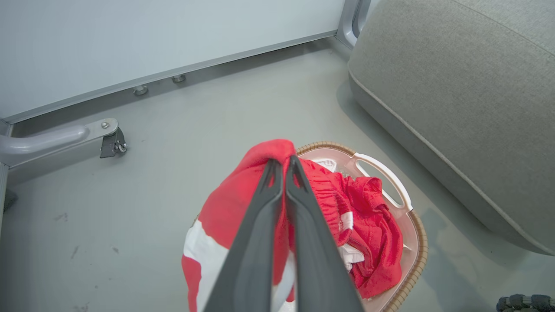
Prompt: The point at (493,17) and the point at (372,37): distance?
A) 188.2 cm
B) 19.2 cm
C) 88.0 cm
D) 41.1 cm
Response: B

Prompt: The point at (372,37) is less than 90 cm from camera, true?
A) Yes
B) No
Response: A

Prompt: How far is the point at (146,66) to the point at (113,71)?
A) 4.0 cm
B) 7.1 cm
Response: B

